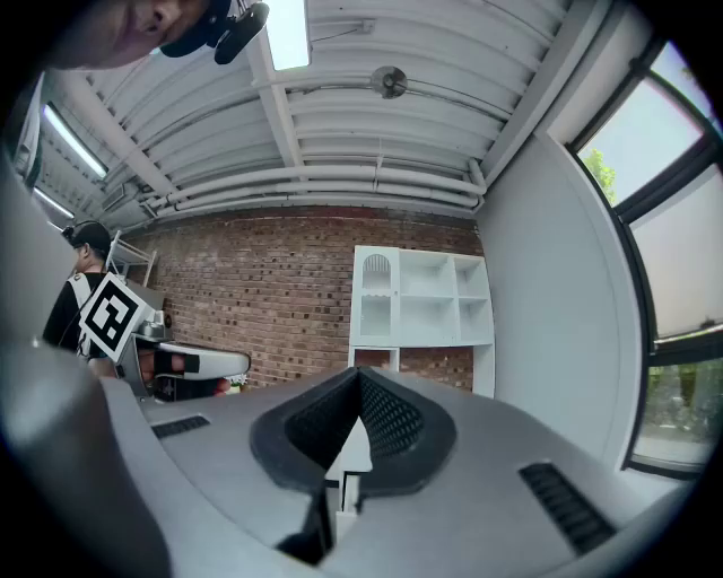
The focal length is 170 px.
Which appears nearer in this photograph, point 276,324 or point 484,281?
point 484,281

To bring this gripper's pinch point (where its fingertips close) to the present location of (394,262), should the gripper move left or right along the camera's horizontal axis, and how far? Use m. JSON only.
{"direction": "right", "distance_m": 0.208}

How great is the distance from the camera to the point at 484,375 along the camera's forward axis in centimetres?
99.5

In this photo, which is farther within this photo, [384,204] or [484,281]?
[384,204]

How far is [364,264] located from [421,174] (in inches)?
34.07

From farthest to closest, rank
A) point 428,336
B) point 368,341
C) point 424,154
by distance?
point 424,154 > point 428,336 > point 368,341

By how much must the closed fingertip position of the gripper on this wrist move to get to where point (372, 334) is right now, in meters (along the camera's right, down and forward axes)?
(0.057, 0.234, 0.873)

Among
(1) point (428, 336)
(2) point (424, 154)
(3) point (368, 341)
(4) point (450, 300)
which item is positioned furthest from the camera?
(2) point (424, 154)

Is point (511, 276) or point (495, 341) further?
point (495, 341)

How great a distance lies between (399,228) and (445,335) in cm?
101.4

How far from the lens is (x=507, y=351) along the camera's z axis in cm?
108.0

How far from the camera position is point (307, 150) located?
1318 millimetres

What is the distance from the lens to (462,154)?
48.71 inches

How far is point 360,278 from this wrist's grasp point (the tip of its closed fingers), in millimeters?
950

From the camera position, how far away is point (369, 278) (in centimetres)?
107.7

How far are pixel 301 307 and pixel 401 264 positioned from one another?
861 mm

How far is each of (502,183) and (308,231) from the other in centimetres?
183.1

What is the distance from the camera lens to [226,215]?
5.068ft

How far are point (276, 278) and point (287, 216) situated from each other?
65.3 centimetres

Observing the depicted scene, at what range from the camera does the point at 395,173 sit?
1.154m

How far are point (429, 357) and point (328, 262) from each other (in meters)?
1.125

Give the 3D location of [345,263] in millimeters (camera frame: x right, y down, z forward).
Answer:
(-156, -188, 1414)

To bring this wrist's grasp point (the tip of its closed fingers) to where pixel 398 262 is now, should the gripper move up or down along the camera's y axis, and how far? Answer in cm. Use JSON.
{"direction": "up", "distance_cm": 20.6}

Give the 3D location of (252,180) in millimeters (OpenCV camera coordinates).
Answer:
(-943, -900, 1160)

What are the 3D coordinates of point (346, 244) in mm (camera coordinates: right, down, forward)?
(-153, -365, 1465)

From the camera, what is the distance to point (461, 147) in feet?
3.788

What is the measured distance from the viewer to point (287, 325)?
1.253 meters
